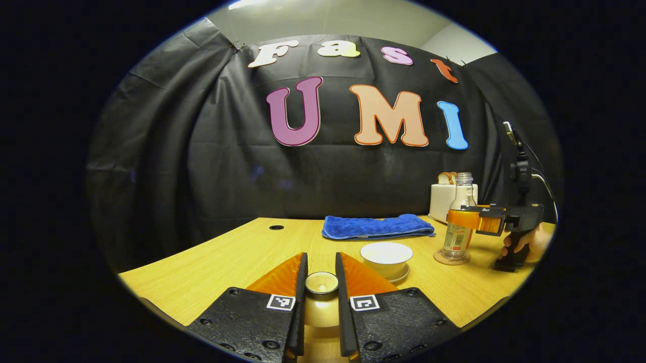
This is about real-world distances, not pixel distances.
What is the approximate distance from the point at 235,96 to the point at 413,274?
0.985 meters

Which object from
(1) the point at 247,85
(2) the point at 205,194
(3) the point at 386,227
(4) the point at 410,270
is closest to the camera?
(4) the point at 410,270

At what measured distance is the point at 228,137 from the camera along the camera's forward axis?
0.615 m

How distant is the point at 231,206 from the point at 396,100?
35.84 inches

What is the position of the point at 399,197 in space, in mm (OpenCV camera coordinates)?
(322, 60, 617)

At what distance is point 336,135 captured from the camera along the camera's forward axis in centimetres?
61.1

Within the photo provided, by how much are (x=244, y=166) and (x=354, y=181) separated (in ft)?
1.574

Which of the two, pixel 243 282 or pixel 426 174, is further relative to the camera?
pixel 426 174

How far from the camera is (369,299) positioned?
64mm

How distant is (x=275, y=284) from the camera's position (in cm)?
8.8

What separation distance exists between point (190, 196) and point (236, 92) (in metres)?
0.608

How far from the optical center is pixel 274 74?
23.89 inches

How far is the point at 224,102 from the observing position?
22.79 inches

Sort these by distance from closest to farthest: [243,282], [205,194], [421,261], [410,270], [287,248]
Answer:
[243,282] < [410,270] < [421,261] < [287,248] < [205,194]

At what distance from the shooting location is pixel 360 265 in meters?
0.120

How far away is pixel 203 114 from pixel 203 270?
719 mm

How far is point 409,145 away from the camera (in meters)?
0.589

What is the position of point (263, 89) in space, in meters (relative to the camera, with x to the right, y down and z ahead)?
(-0.287, -0.525, 0.616)

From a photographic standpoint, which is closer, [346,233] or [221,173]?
[346,233]

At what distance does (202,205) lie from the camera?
0.550 metres

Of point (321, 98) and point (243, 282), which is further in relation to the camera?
point (321, 98)

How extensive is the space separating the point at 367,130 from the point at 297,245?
1.734 ft

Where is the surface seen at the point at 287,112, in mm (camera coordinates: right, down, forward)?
(-151, -353, 611)
